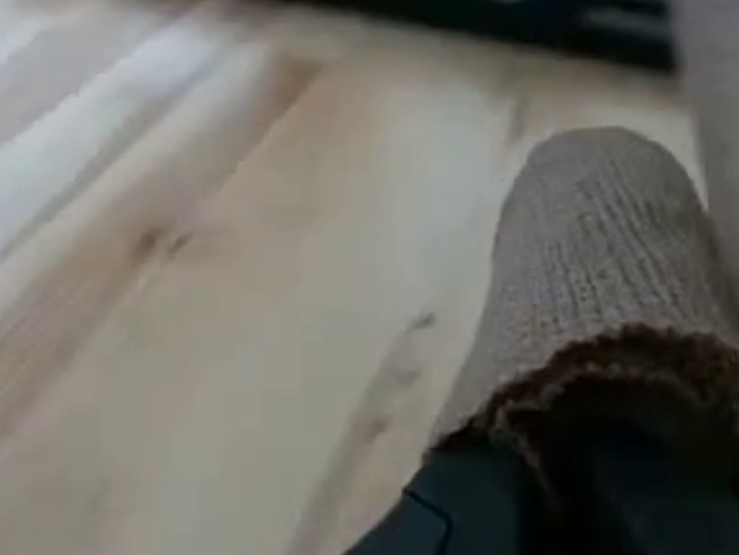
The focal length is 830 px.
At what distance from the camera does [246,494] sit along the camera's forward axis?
0.679 feet

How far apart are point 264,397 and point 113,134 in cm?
15.9

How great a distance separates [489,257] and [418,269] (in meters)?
0.027

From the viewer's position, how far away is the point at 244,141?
1.122 ft

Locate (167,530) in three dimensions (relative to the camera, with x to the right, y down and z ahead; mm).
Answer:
(-47, 59, 199)

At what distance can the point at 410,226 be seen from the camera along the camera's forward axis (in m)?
0.301

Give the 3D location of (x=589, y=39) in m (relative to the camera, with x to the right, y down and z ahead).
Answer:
(0.117, -0.126, 0.432)

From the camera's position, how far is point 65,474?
211 millimetres

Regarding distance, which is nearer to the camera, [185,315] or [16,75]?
[185,315]

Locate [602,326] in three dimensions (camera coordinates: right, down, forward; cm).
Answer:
(2.5, 0.5, 8.8)

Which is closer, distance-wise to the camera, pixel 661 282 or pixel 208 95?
pixel 661 282

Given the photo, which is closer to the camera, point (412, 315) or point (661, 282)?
point (661, 282)

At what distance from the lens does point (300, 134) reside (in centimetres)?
35.0

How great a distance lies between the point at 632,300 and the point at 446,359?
0.157 metres

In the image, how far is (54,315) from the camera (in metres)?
0.256

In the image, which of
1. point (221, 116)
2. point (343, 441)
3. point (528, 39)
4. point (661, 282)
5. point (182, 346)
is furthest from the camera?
point (528, 39)

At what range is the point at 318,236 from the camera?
293mm

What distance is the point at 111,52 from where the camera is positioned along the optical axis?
1.312 ft

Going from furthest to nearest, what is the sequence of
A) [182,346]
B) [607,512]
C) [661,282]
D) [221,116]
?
[221,116]
[182,346]
[661,282]
[607,512]

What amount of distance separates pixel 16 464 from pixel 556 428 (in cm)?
16.7

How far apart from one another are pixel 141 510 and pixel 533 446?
143mm

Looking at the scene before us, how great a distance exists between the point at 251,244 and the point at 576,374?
0.698 feet

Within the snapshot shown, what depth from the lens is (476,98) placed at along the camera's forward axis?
387 mm
